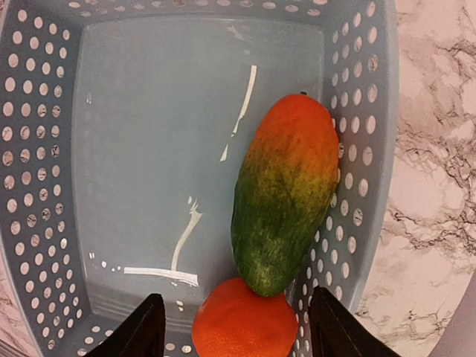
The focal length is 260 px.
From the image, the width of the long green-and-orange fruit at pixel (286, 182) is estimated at 5.4 cm.
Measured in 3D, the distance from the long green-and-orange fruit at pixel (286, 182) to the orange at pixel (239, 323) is 8.9 cm.
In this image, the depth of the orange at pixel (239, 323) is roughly 13.7 cm.
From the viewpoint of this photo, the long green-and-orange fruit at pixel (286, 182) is 12.3 cm away.
